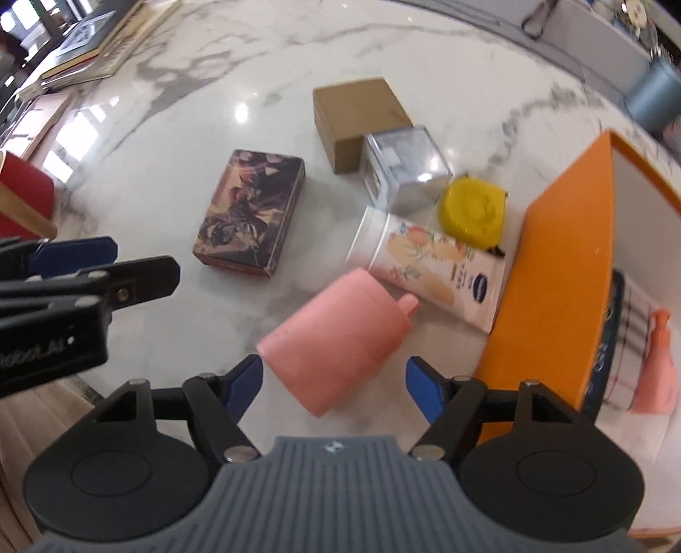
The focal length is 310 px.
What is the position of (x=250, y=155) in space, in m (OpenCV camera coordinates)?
(-0.062, -0.097, 0.218)

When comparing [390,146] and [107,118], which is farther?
[107,118]

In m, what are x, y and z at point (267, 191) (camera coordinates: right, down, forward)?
(-0.046, -0.065, 0.210)

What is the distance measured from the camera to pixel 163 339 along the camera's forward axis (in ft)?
0.691

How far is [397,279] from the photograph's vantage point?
196 mm

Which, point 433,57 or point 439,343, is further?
point 433,57

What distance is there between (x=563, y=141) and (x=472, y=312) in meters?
0.242

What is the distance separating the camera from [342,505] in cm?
4.0

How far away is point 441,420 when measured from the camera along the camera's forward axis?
0.070 m

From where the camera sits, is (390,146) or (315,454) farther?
(390,146)

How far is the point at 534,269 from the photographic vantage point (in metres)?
0.181

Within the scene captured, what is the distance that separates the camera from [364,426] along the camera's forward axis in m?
0.197

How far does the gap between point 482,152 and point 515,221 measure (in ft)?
0.231

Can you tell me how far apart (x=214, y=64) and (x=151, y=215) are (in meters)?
0.199

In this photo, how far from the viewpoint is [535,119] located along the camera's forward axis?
262 mm

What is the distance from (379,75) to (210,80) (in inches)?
7.09

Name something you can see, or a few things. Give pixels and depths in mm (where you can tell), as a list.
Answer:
- pink bottle (341, 345): 133 mm
- cream tube (426, 266): 197 mm
- brown carton (362, 119): 200 mm
- clear cube (404, 170)
- orange box (562, 272): 142 mm

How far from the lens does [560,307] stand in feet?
0.434
